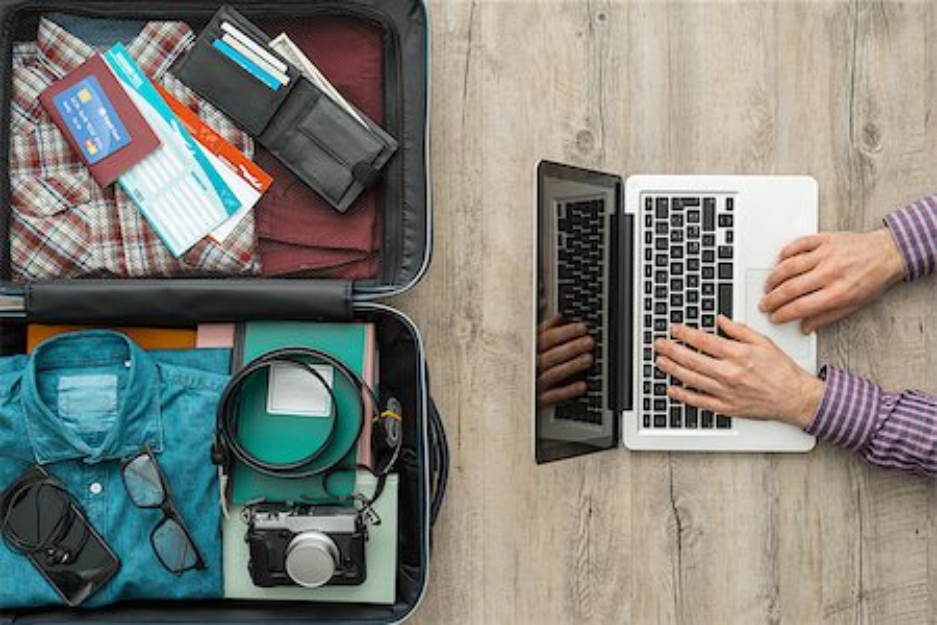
Q1. camera to the laptop keyboard at (684, 292) distance pls
A. 1.35 metres
B. 0.94 metres
C. 1.95 metres
D. 0.65 metres
A1. C. 1.95 metres

Q2. camera to the folded clothing at (69, 188) distance pls
A. 3.76 metres
B. 1.90 metres
C. 7.47 metres
A2. B. 1.90 metres

Q3. camera to the laptop distance pls
A. 1.95 metres
B. 15.33 metres
C. 7.71 metres
D. 3.87 metres
A3. A. 1.95 metres

Q4. camera to the teal notebook at (298, 411) distance pls
A. 1.86 metres
B. 2.91 metres
C. 4.54 metres
D. 1.19 metres
A4. A. 1.86 metres

Q5. camera to the passport cover distance pls
A. 0.76 metres
B. 1.89 metres
C. 0.48 metres
D. 1.20 metres
A5. B. 1.89 metres

Q6. camera to pixel (765, 286) distance pls
A. 1.15 metres
B. 3.29 metres
C. 1.95 metres
D. 0.68 metres
A6. C. 1.95 metres

Q7. In this photo, does pixel (123, 92) lie less than 3.6 metres from the point the shot was taken from?
A. No
B. Yes
A7. B. Yes

